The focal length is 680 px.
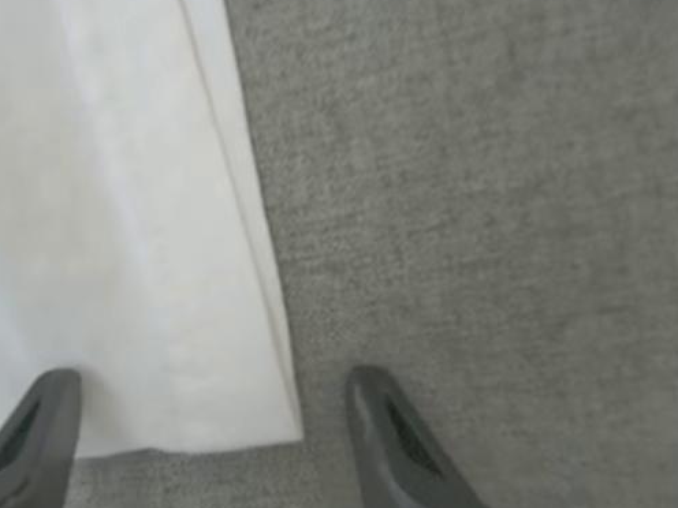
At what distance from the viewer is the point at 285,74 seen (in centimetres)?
9.5

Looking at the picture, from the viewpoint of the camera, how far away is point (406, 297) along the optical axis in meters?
0.089

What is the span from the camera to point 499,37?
9.0 centimetres

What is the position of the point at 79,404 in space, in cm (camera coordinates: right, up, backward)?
(-3.7, -2.2, -9.1)

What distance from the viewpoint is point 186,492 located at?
0.095 metres

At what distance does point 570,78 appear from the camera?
0.088 meters

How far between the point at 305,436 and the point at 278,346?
0.52 inches

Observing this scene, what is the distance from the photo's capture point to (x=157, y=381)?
0.095 metres

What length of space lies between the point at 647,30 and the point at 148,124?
0.065 meters

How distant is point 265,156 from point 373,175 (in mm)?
15

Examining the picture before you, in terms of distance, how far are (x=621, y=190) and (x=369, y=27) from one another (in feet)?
0.123

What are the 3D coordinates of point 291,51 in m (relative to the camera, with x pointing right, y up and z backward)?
(-0.007, 0.028, -0.095)

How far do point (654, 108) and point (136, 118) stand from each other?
67mm

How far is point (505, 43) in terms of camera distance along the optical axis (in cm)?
9.0

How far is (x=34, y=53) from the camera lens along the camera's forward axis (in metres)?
0.100

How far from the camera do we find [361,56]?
93 millimetres

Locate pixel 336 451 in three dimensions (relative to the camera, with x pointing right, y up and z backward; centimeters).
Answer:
(0.0, -2.7, -9.2)

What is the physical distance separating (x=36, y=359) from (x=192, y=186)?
0.037 metres
